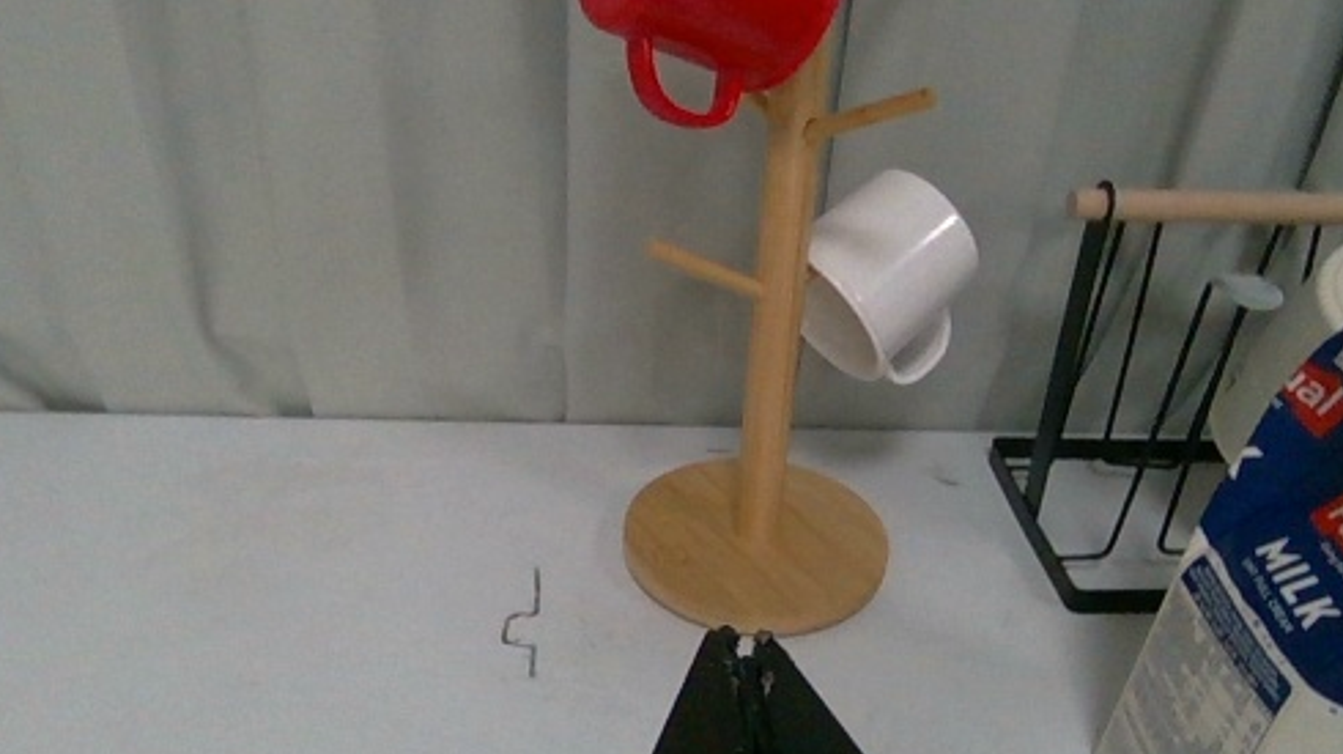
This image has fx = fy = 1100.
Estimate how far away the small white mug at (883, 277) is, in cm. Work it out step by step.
Actual span ~ 9.0 cm
Endpoints: (847, 374), (920, 179)
Apparent span = sqrt((920 - 847)**2 + (374 - 179)**2) = 208 px
Depth = focal length * actual span / apparent span = 1100 * 9.0 / 208 = 47.6 cm
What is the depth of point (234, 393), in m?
0.610
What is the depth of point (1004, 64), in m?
0.492
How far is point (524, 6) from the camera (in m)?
0.477
